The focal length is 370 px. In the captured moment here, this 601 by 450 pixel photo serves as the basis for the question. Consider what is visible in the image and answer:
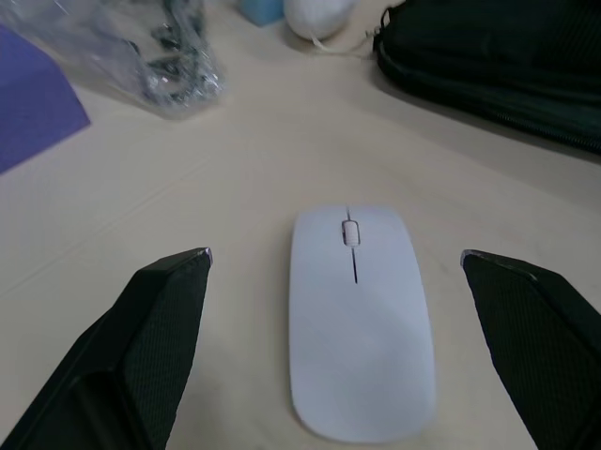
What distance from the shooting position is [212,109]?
0.301m

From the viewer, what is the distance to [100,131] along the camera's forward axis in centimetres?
29.1

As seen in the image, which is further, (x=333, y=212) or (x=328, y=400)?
(x=333, y=212)

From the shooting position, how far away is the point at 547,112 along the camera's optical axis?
8.90 inches

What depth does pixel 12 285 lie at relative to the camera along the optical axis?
19.8 cm

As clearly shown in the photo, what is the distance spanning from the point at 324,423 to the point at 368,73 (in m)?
0.273

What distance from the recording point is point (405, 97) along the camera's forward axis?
0.939 ft

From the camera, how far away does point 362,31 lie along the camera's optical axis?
1.153ft

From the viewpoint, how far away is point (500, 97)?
23.8 centimetres

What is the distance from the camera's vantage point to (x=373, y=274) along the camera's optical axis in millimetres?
167

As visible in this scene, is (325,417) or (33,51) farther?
(33,51)

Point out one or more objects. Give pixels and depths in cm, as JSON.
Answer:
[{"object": "mouse", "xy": [361, 319], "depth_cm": 15.4}]

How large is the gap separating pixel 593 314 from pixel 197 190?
0.692ft

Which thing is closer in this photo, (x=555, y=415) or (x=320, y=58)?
(x=555, y=415)

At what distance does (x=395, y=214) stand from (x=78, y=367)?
16.1 cm

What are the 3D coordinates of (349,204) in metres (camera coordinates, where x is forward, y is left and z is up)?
(0.204, -0.027, 0.011)

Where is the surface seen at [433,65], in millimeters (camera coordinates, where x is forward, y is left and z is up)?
(254, -93, 111)

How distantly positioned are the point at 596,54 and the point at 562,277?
0.680ft
